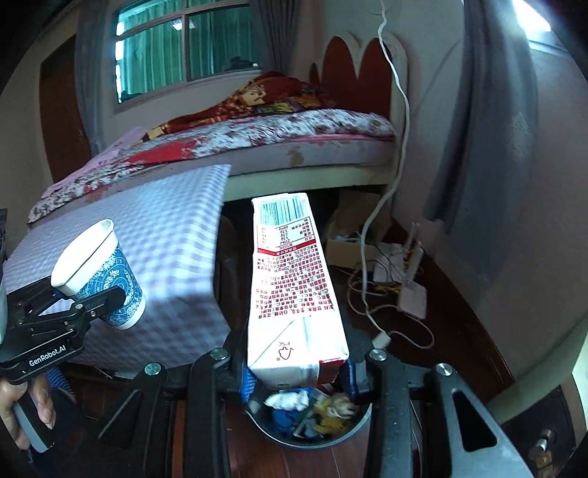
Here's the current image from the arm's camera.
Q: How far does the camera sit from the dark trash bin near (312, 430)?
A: 37.1 centimetres
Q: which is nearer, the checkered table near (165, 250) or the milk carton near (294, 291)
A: The milk carton
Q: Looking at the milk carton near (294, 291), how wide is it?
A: 3.5 centimetres
